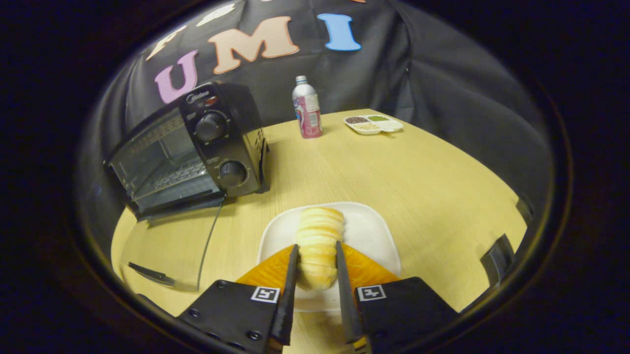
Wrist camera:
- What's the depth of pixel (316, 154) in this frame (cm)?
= 34.9
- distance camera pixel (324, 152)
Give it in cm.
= 35.3
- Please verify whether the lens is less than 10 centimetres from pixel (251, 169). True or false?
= false
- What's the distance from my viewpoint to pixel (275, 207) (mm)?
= 231
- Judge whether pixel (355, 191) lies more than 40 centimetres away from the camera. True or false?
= false
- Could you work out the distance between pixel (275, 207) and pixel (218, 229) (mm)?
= 103
